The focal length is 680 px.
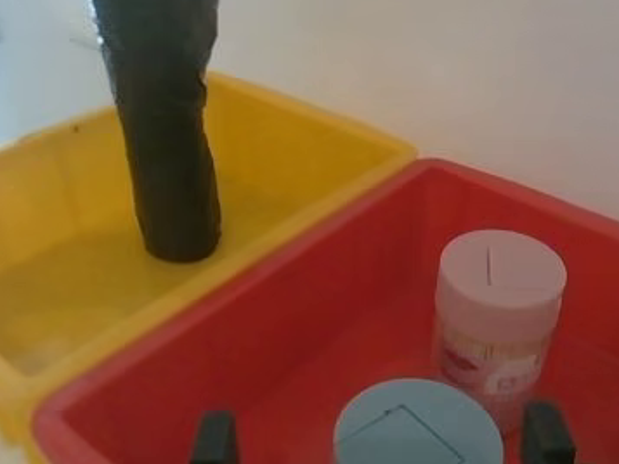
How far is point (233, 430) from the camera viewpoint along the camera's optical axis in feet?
0.533

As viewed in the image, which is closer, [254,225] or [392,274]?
[392,274]

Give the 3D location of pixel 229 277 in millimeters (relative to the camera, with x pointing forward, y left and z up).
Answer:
(283, 32, -19)

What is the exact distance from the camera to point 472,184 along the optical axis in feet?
1.146

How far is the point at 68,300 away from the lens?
377 millimetres

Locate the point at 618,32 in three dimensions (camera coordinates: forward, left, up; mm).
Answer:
(339, -155, 101)

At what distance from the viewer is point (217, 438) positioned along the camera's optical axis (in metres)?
0.158

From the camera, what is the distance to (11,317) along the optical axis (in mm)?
369

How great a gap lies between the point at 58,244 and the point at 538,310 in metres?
0.285

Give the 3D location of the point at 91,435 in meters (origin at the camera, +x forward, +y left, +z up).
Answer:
(0.234, 0.075, -0.070)

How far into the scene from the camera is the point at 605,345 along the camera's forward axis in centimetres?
32.4

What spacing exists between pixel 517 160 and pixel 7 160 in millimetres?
289

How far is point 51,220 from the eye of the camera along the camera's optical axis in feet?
1.326

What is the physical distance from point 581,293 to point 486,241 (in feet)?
0.272

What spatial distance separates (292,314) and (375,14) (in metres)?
0.220

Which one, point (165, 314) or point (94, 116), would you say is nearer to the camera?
point (165, 314)

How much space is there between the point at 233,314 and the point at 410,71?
0.747 ft

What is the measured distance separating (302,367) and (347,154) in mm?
137

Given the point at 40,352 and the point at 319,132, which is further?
the point at 319,132

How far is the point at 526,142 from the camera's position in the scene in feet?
1.301

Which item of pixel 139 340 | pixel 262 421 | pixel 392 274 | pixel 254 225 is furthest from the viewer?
pixel 254 225

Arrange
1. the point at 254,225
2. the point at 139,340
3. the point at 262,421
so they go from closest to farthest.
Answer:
the point at 139,340 < the point at 262,421 < the point at 254,225

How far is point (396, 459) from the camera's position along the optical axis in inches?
7.36
